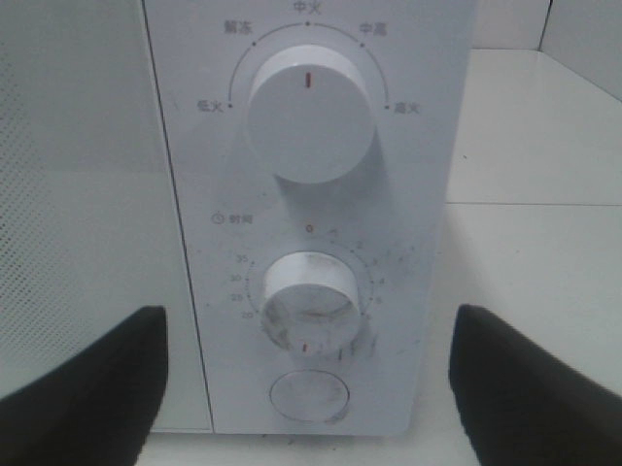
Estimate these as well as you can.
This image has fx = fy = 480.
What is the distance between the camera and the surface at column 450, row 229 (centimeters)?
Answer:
42.6
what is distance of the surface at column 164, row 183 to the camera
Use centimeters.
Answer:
16.5
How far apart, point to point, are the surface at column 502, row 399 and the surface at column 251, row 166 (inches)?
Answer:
4.0
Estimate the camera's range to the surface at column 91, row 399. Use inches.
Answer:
3.1
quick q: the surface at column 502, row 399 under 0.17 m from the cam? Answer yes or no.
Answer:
Yes.
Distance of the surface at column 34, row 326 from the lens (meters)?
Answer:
0.203
